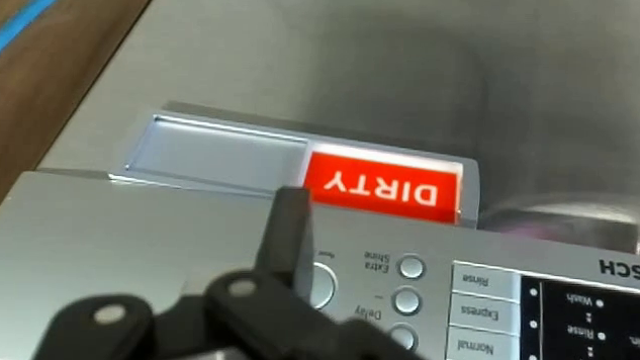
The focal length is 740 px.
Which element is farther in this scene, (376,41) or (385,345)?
(376,41)

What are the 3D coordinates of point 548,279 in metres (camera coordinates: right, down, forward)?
(0.100, 0.043, 0.322)

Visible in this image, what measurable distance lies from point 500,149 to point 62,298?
0.227 metres

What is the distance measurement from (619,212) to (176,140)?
22.7 centimetres

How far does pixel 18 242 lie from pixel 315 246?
12.7 cm

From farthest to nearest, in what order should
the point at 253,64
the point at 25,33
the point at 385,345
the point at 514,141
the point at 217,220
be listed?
the point at 25,33, the point at 253,64, the point at 514,141, the point at 217,220, the point at 385,345

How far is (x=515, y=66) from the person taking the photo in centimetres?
45.1

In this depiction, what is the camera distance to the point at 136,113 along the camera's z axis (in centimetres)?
40.2

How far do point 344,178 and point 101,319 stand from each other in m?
0.262

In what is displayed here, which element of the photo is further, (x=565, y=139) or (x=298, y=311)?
(x=565, y=139)

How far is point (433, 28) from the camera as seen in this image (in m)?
0.475

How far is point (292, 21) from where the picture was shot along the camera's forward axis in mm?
472

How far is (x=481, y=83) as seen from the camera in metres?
0.436

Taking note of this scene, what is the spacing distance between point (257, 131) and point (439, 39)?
149 mm

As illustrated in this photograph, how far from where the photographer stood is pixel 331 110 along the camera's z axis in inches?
16.22

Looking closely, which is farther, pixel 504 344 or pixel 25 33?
pixel 25 33

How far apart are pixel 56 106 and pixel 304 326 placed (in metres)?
0.360

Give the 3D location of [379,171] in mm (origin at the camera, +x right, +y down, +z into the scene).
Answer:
(30, -5, 371)

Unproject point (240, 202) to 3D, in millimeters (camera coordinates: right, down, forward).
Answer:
(-37, 10, 352)

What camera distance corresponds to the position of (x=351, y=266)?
0.322m

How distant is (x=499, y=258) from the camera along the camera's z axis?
1.077ft

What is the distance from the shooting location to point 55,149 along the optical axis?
381mm

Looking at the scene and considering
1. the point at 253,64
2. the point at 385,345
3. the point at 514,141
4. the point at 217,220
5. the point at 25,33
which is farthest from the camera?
the point at 25,33
